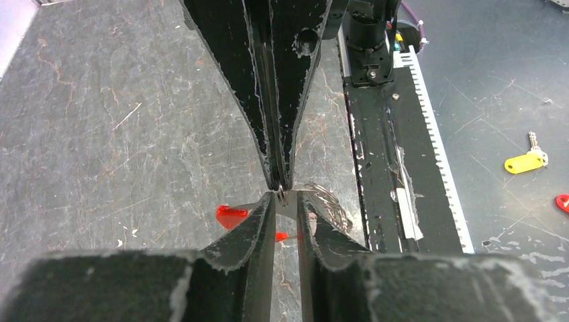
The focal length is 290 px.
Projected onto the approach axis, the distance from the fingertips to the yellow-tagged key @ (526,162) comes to 16.7 cm.
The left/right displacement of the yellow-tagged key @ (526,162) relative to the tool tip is 32.9 cm right.
